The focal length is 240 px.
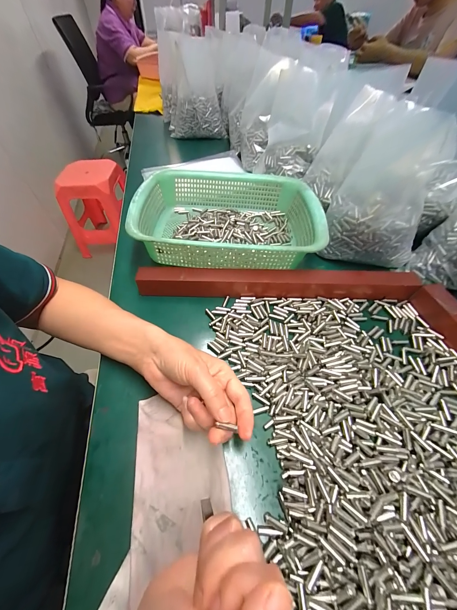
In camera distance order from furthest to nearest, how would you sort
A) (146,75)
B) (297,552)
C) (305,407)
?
(146,75)
(305,407)
(297,552)

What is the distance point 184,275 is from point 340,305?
230mm

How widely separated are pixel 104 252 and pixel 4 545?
1.469 metres

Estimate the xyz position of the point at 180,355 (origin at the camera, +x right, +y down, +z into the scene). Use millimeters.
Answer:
(-49, 47, 232)

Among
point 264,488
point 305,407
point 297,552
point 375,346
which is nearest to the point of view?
point 297,552

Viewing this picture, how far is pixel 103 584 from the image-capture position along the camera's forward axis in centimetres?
19.3

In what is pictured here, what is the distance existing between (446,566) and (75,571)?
0.922 feet

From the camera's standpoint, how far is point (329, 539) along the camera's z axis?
0.678 feet

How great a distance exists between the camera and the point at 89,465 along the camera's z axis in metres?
0.233

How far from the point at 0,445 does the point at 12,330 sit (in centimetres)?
10.7

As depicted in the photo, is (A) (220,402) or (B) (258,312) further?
(B) (258,312)

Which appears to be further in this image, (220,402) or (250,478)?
(250,478)

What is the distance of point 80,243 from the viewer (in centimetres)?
132.1

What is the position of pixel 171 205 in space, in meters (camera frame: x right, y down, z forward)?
(-0.120, -0.206, 0.459)

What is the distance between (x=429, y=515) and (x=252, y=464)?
144 millimetres

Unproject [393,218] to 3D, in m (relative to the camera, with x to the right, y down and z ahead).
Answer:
(0.224, -0.124, 0.341)

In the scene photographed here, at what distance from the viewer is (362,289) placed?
36.4 cm

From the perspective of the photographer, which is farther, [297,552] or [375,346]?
[375,346]

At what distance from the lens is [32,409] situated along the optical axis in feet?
0.582

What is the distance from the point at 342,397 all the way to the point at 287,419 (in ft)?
0.220

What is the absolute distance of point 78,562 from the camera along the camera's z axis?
198 millimetres

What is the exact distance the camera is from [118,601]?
19.1 cm

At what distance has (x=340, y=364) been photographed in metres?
0.298
